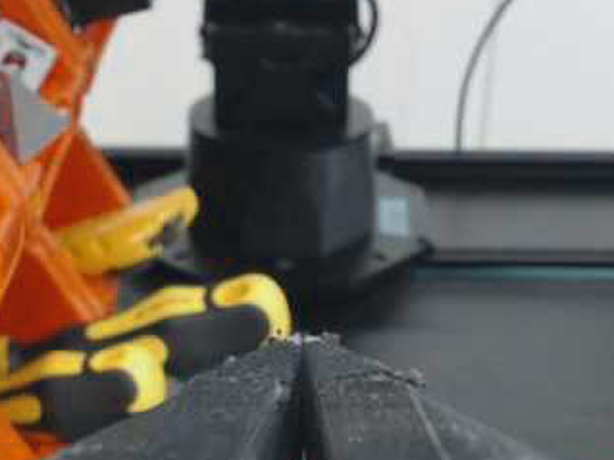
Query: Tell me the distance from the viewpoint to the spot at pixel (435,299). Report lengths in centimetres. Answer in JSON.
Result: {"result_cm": 97.5}
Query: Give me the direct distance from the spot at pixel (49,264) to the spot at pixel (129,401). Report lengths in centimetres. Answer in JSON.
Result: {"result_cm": 9.5}
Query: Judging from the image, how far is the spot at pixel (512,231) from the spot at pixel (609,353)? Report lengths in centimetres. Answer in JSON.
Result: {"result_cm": 25.4}
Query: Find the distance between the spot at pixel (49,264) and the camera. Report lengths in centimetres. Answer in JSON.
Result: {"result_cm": 49.4}
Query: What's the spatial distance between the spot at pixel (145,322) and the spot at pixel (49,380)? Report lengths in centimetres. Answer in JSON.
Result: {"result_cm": 4.2}
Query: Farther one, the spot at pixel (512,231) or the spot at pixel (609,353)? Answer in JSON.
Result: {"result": "spot at pixel (512,231)"}
